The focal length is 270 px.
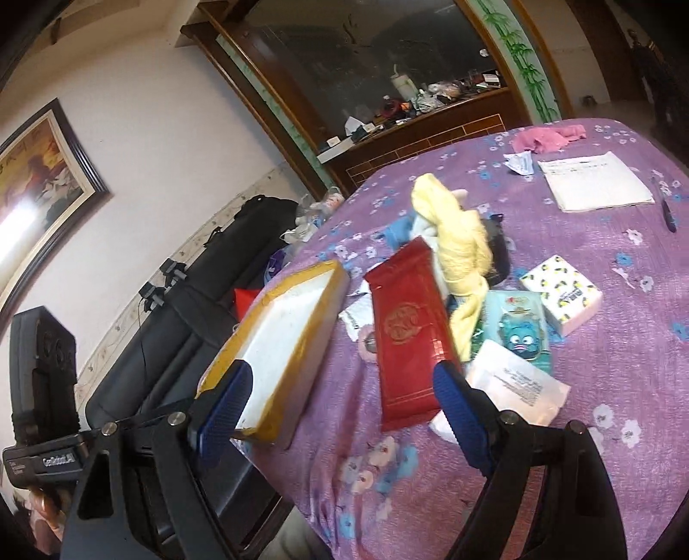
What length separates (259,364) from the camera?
1.282 ft

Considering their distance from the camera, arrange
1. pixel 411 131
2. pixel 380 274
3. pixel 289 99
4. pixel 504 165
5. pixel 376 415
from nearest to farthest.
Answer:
pixel 376 415 < pixel 380 274 < pixel 504 165 < pixel 411 131 < pixel 289 99

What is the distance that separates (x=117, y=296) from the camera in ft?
3.479

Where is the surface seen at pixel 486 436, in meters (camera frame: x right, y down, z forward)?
(0.042, 0.044, 0.061)

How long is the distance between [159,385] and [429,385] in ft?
4.168

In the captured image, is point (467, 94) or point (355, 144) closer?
point (467, 94)

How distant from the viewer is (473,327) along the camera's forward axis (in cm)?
19.9

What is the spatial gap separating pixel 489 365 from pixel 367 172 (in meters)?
1.538

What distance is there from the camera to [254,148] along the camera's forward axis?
1752 mm

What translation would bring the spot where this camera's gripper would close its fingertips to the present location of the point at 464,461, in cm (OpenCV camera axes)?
(8.6, 8.7, 1.7)

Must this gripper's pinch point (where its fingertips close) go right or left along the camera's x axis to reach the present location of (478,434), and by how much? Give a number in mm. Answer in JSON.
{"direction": "right", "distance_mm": 41}

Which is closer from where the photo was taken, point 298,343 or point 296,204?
point 298,343

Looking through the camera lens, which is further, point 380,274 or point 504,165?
point 504,165

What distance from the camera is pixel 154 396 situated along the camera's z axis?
0.931 meters

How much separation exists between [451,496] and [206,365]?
123.7 cm

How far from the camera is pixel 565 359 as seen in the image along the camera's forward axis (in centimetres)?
15.1

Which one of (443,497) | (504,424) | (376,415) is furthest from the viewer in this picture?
(376,415)

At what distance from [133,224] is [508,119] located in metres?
2.052

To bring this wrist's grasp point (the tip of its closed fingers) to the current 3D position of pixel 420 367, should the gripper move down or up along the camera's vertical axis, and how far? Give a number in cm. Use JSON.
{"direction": "down", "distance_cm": 2.4}

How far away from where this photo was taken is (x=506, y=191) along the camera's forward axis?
1.210 feet

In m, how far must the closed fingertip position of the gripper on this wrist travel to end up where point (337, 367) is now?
0.184

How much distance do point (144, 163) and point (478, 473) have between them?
6.242ft

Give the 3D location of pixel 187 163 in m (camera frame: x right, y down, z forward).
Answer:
(-1.024, -0.823, 1.375)

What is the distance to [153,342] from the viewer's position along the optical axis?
1.018 meters

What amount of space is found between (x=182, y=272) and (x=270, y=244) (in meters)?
0.545

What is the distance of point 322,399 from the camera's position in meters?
0.273

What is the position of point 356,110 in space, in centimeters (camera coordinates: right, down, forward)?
(8.2, -111.3, 137.2)
